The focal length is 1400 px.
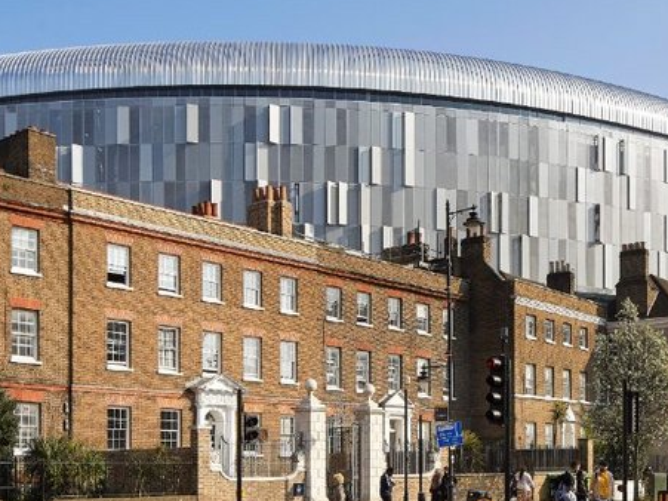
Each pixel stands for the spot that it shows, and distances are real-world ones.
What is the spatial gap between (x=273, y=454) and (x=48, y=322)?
955cm

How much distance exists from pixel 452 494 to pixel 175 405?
10.5m

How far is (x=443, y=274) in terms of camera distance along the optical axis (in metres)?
68.9

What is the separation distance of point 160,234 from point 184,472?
31.3 feet

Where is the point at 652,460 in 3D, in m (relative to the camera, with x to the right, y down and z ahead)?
(17.20, 11.32, 75.71)

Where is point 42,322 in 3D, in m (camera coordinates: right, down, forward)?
(-9.21, 2.24, 45.49)

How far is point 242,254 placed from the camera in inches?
2113

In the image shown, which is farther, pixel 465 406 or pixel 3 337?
pixel 465 406

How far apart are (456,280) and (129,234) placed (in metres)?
24.7

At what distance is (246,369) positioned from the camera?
53895mm

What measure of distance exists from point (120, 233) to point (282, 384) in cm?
1065

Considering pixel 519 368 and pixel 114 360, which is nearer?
pixel 114 360

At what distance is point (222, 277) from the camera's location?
5277cm

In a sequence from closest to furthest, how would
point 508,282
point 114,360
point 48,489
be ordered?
1. point 48,489
2. point 114,360
3. point 508,282

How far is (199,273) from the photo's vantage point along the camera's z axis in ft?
169

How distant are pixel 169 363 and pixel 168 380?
59 centimetres

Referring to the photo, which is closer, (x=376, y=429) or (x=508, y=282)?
(x=376, y=429)

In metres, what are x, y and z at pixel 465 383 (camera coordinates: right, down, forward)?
(6.52, 6.54, 69.59)

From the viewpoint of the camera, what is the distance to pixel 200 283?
5170 centimetres

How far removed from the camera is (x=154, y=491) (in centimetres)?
4359

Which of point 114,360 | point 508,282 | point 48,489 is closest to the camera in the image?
point 48,489

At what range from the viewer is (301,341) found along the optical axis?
187 ft

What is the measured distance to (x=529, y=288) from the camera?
71349 mm
